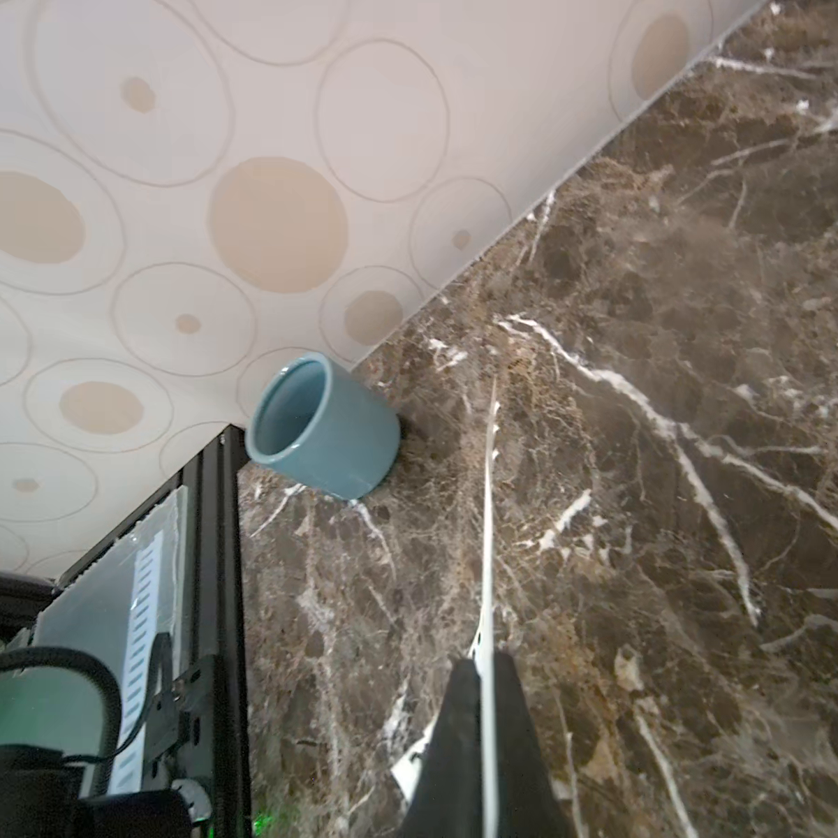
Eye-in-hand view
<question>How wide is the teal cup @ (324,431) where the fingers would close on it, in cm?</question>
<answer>around 7.0 centimeters</answer>
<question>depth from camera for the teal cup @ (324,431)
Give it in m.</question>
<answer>around 0.281 meters</answer>
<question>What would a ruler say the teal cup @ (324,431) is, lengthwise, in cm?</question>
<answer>around 10.0 centimeters</answer>
